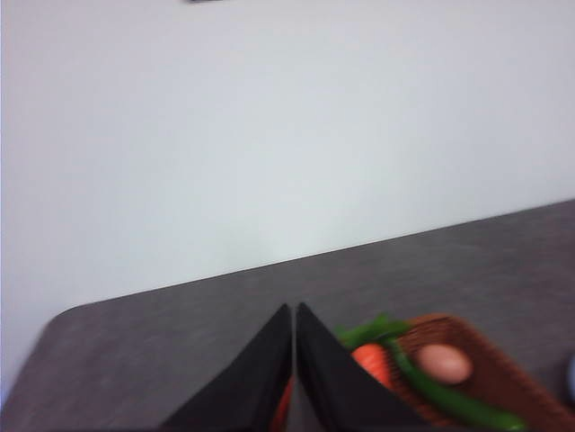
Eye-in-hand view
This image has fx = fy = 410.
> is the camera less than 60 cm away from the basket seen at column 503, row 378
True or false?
true
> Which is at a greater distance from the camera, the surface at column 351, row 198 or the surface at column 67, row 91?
the surface at column 351, row 198
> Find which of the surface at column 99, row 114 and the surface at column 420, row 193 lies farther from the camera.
the surface at column 420, row 193
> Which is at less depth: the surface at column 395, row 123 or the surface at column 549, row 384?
the surface at column 549, row 384
